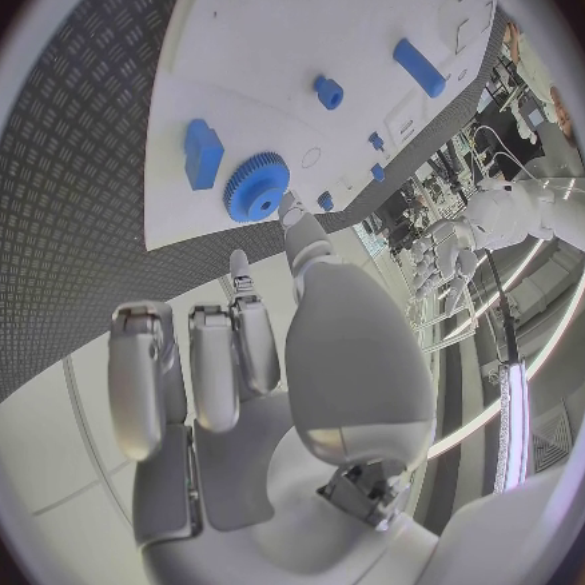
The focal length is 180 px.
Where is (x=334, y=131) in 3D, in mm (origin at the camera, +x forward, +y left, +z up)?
(149, -43, 127)

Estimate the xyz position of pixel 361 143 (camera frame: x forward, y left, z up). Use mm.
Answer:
(193, -90, 153)

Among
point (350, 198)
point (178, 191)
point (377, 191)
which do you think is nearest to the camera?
point (178, 191)

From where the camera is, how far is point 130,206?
0.085 m

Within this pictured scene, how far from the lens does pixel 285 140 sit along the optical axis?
12.8 centimetres

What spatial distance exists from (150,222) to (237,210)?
70 millimetres

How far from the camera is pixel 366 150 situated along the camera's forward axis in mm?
215

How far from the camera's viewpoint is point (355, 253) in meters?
1.282

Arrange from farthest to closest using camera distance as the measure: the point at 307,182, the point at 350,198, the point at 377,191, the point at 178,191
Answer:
1. the point at 377,191
2. the point at 350,198
3. the point at 307,182
4. the point at 178,191

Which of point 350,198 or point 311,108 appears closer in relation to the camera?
point 311,108

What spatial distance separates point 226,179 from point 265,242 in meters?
0.173

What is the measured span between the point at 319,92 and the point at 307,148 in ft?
0.242

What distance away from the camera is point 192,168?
7.4 centimetres

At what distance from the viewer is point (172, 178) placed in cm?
9.1

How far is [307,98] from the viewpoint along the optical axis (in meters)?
0.099

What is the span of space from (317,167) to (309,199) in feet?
0.201

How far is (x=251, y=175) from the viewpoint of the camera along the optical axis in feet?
0.400

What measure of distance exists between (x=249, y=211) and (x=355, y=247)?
127.8 centimetres

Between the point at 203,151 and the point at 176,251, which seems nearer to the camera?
the point at 203,151

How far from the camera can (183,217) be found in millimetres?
126

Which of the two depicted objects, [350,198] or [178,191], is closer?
[178,191]

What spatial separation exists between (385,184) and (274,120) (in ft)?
1.525

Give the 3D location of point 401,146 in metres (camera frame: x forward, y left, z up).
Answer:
(0.254, -0.201, 0.212)
